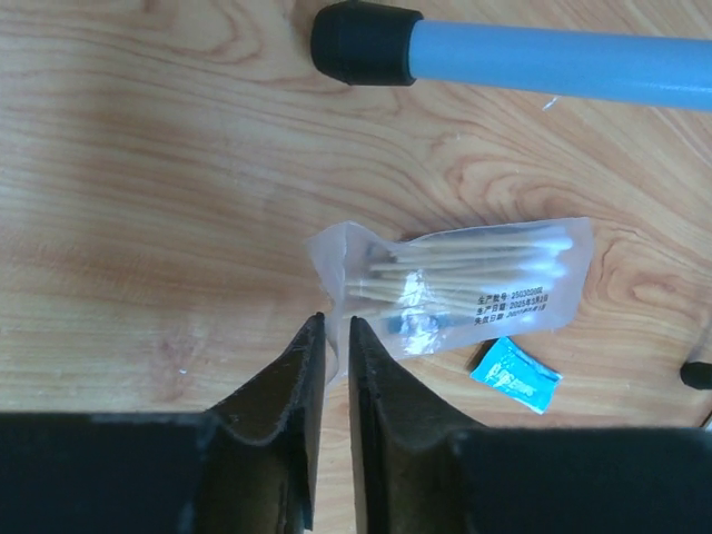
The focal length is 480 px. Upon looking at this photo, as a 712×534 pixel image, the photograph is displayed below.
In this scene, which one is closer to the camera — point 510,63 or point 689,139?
point 510,63

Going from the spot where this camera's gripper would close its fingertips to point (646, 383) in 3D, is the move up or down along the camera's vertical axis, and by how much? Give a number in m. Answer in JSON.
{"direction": "down", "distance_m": 0.061}

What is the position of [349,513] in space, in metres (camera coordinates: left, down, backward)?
(0.003, 0.118, -0.229)

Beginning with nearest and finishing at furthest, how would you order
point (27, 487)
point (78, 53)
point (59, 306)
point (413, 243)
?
point (27, 487), point (78, 53), point (59, 306), point (413, 243)

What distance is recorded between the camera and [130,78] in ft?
0.367

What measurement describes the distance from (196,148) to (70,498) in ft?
0.358

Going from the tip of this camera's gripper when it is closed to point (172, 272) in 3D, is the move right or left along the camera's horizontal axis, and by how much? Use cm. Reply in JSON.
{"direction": "left", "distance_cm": 4.6}

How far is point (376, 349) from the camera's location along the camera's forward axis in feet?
0.372

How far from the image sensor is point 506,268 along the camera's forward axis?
185 millimetres

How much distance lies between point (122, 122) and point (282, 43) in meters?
0.045

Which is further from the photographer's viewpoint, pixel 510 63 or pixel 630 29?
pixel 630 29

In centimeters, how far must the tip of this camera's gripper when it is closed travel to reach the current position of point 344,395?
5.5

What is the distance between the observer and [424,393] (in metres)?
0.090

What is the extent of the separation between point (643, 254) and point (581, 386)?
8.5 cm

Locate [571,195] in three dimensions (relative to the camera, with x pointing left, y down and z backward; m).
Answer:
(-0.092, -0.031, -0.208)

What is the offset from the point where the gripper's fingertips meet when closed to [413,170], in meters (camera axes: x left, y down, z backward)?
(-0.025, -0.051, -0.014)

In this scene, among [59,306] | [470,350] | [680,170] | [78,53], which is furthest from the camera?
[680,170]

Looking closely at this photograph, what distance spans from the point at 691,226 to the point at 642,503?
293 millimetres

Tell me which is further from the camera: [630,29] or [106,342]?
[630,29]

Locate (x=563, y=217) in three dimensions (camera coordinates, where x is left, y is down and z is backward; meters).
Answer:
(-0.090, -0.022, -0.212)

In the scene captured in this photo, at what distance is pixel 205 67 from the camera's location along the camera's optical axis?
0.390 feet

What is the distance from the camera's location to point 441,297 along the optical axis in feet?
0.580

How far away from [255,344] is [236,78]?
0.084 metres

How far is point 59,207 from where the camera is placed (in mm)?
115

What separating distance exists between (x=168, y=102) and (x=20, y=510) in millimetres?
108

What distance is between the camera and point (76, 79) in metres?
0.107

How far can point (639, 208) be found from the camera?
0.779ft
